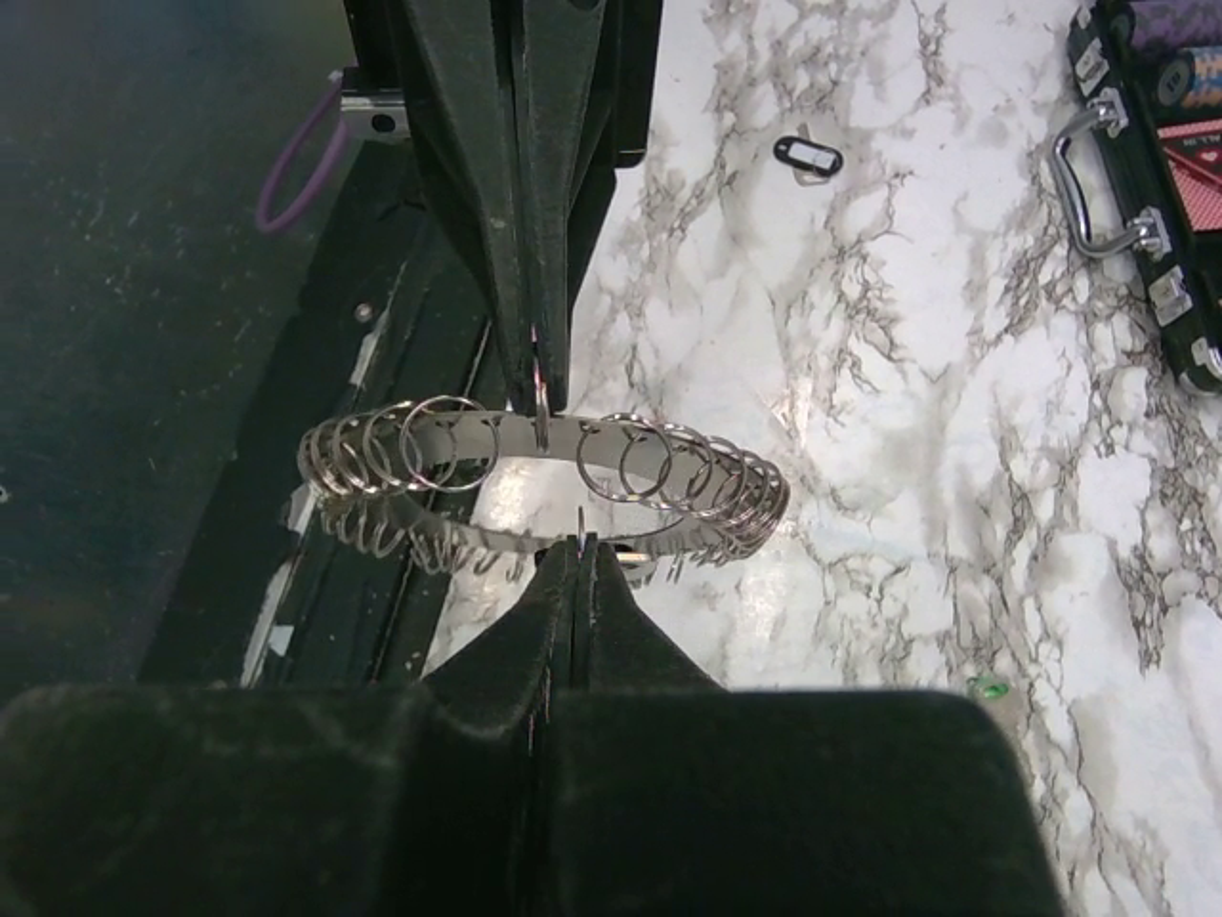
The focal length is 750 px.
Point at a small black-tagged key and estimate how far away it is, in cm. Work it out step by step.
Position in the image: (804, 153)
Endpoints: (774, 145), (841, 167)
Size in the image = sqrt((841 - 774)^2 + (167 - 145)^2) = 71 px
Physical size ≈ 4.9 cm
Depth = focal length * physical size / size in the image = 750 * 4.9 / 71 = 51.8 cm
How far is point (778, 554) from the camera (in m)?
0.423
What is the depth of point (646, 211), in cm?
50.5
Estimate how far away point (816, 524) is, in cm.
42.8
